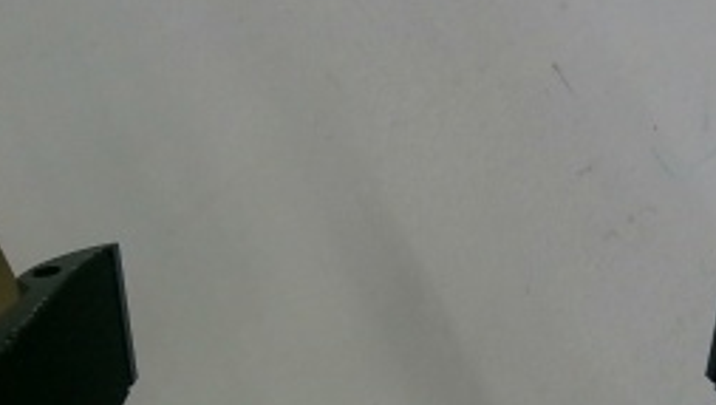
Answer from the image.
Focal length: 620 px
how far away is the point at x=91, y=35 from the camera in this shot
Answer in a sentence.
The z-distance from the camera to the point at x=91, y=35 is 27.2 centimetres.
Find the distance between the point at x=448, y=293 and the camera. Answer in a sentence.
The distance between the lens and the point at x=448, y=293 is 24.5 centimetres.
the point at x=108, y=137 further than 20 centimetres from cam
Yes
